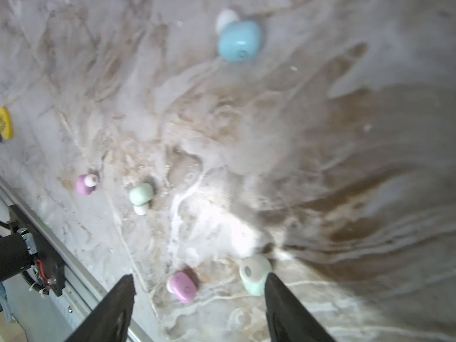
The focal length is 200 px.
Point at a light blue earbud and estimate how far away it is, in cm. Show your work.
Position in the image: (241, 34)
Edge pixels: (218, 41), (261, 41)
Size in the image = 261 − 218 = 43 px
Real size ≈ 2.0 cm
Depth = focal length × real size ÷ size in the image = 200 × 2.0 ÷ 43 = 9.3 cm
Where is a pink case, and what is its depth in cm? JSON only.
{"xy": [181, 285], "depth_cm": 14.8}
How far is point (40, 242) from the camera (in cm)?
31.9
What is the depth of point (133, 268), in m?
0.200
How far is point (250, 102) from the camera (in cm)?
10.8
